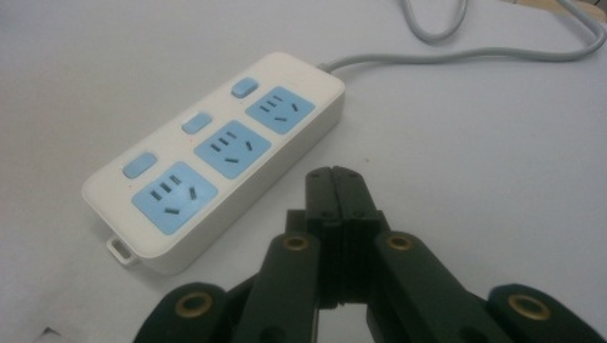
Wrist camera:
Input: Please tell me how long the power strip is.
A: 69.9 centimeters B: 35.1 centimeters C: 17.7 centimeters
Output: C
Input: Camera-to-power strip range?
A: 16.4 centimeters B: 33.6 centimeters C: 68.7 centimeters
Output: A
